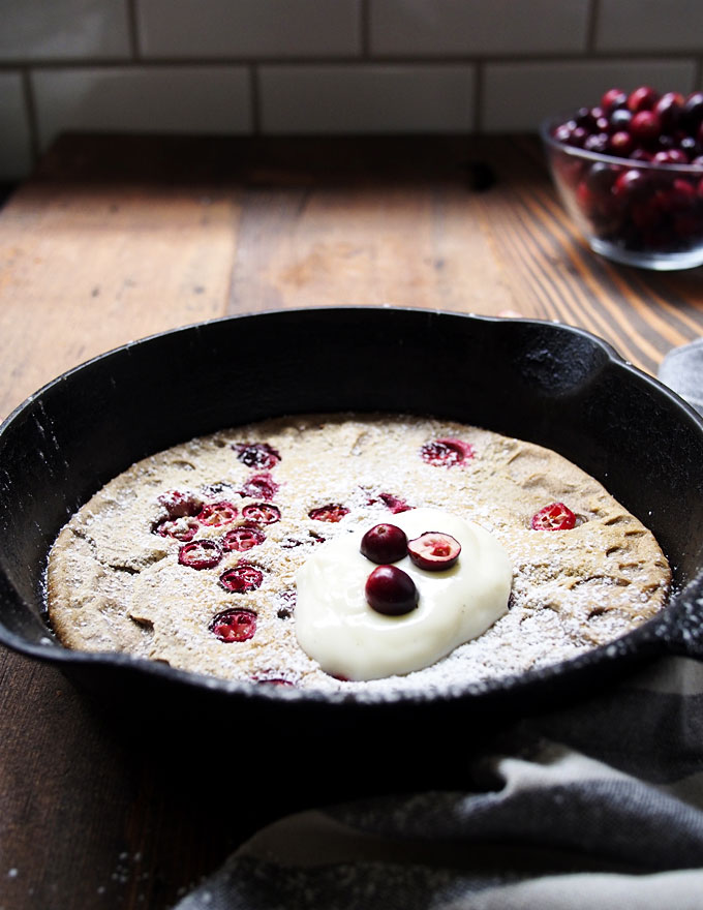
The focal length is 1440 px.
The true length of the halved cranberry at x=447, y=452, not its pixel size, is 0.020 m.
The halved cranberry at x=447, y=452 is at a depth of 0.547 m.
